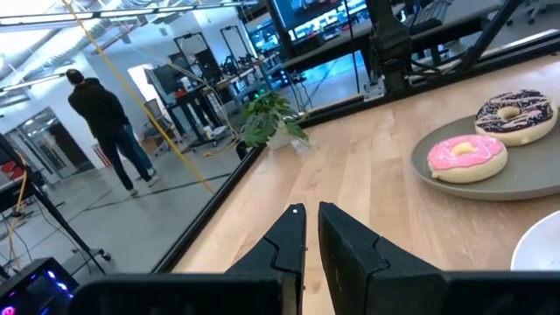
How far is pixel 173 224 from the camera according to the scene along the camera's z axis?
2.608 m

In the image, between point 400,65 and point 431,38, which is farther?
point 431,38

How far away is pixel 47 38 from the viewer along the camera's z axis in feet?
14.857

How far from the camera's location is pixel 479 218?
296mm

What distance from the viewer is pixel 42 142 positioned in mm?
4641

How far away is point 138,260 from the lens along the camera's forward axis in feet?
7.526

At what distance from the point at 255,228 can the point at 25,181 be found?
2382 millimetres

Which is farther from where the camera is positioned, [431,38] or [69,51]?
[69,51]

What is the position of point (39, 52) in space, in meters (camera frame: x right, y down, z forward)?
(-3.938, -1.749, 4.550)

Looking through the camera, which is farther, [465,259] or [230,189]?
[230,189]

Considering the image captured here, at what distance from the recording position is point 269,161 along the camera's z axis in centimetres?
70.7

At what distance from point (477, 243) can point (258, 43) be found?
188.33 inches

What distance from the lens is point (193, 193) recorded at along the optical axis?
3098 millimetres

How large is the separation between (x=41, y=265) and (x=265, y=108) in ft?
6.136

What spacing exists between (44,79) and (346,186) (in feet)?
19.519

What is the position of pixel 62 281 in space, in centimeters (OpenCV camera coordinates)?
(-139.5, 76.6, 177.7)

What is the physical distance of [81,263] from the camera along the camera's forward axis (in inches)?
98.15

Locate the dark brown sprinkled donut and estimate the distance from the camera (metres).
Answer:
(514,116), 0.365 metres
